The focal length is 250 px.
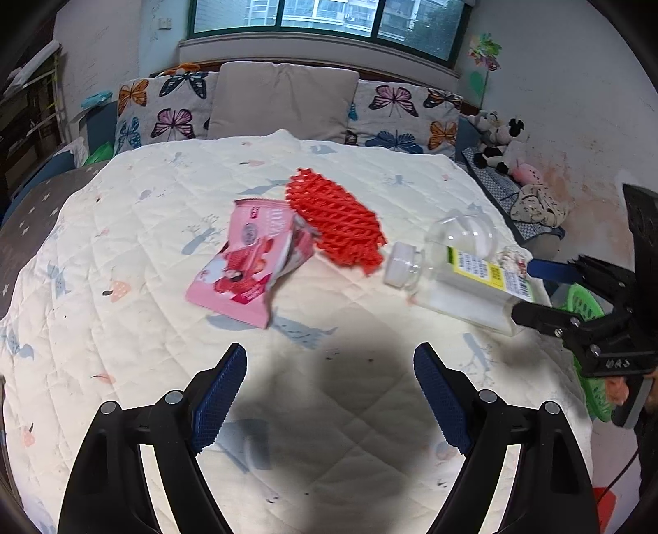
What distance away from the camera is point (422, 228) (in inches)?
12.17

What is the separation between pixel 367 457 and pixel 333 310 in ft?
0.401

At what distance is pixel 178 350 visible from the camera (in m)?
0.169

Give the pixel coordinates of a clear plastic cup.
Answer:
(461, 232)

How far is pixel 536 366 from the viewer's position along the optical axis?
0.201m

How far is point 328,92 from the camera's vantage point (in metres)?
0.818

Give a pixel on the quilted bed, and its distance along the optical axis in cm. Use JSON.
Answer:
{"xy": [123, 337], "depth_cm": 16.3}

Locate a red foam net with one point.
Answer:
[335, 222]

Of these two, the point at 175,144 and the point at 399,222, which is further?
the point at 175,144

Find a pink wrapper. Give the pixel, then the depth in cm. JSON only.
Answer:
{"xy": [251, 267], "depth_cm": 20.1}

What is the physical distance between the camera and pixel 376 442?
0.493ft

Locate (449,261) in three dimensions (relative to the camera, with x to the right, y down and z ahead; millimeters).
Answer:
(104, -16, 199)

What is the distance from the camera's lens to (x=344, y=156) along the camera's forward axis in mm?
411

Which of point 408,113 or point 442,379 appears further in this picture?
point 408,113

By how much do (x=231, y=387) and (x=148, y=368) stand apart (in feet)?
0.399

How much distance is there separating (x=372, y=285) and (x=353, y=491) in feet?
0.588

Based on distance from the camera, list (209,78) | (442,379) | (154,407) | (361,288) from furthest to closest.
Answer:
(209,78)
(361,288)
(442,379)
(154,407)

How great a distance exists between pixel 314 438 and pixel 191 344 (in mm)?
116

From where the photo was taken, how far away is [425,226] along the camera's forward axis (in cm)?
31.3

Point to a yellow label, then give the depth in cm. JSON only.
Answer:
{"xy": [485, 271], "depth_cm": 19.7}

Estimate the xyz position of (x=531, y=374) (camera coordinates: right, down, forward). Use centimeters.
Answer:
(22.1, 10.4, 19.4)

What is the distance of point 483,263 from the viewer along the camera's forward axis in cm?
20.3
